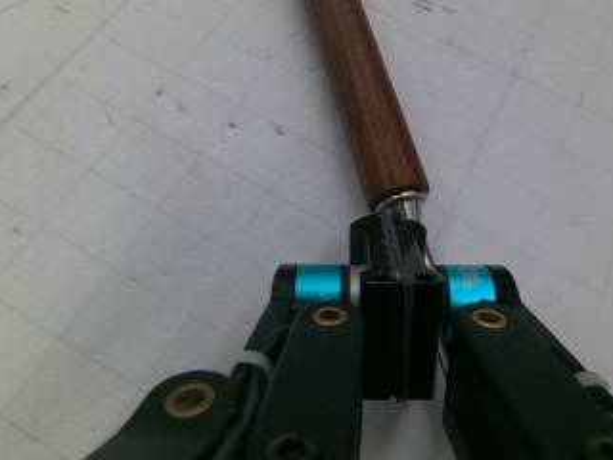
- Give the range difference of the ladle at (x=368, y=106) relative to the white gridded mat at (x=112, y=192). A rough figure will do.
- approximately -26 millimetres
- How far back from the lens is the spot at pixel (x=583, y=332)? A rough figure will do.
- approximately 105 millimetres
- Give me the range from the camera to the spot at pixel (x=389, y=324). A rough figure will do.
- approximately 75 millimetres
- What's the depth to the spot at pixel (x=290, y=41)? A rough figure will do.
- approximately 139 millimetres
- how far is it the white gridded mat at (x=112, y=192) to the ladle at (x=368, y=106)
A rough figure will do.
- approximately 75 millimetres
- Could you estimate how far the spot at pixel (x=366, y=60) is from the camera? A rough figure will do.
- approximately 99 millimetres
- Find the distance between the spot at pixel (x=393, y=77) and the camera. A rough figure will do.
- approximately 133 millimetres
